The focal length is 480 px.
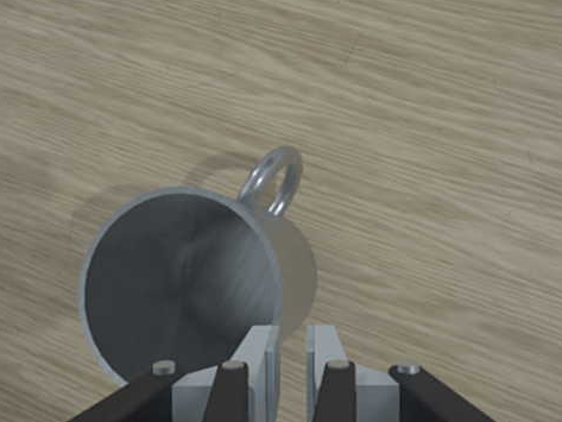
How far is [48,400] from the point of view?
331 mm

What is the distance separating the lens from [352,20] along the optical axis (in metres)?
0.30

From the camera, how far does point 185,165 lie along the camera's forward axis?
32.2 cm

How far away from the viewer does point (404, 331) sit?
0.936 feet

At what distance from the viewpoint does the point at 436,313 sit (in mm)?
282

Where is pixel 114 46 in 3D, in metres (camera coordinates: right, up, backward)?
(-0.117, 0.116, -0.340)

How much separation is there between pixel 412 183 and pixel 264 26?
14.4cm

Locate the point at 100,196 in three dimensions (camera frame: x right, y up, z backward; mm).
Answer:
(-124, 10, -334)

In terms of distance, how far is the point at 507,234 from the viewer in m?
0.28

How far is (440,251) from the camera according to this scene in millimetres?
284

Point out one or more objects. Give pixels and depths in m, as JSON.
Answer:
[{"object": "mug", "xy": [196, 274], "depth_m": 0.311}]

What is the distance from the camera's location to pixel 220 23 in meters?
0.32

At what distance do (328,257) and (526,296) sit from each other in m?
0.12

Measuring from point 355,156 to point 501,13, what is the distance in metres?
0.12

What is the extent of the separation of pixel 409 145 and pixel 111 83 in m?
0.21
